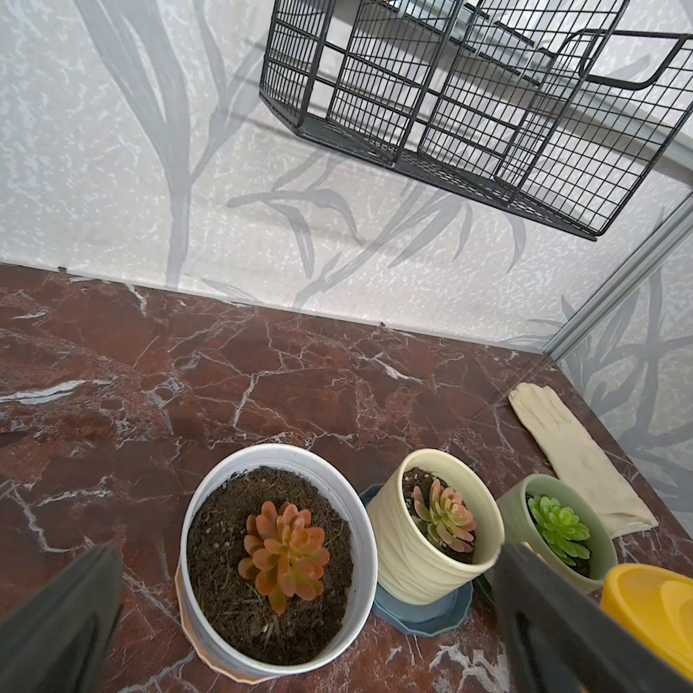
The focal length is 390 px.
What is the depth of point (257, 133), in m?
0.47
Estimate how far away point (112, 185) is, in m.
0.48
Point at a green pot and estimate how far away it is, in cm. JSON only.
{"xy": [539, 484], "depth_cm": 41.3}
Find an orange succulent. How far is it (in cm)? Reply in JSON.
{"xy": [289, 556], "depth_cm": 25.2}
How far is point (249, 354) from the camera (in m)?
0.52
